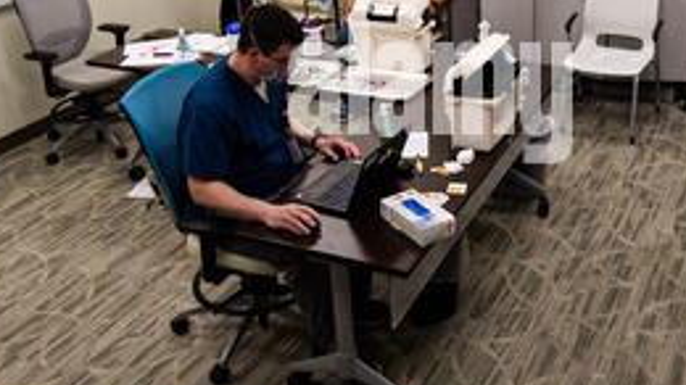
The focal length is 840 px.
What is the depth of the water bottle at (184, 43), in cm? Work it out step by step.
Edges: (178, 28), (192, 61)
Actual size ≈ 18.9 cm
Size in the image = sqrt((192 - 178)^2 + (61 - 28)^2) = 36 px
Depth = focal length * actual size / size in the image = 840 * 18.9 / 36 = 441.0 cm
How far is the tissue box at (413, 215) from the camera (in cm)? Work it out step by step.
Edges: (387, 197), (446, 238)
Actual size ≈ 21.5 cm
Size in the image = sqrt((446 - 387)^2 + (238 - 197)^2) = 72 px
Depth = focal length * actual size / size in the image = 840 * 21.5 / 72 = 250.8 cm
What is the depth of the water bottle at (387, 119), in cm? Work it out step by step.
Edges: (386, 100), (386, 138)
Actual size ≈ 15.1 cm
Size in the image = 138 - 100 = 38 px
Depth = focal length * actual size / size in the image = 840 * 15.1 / 38 = 333.8 cm
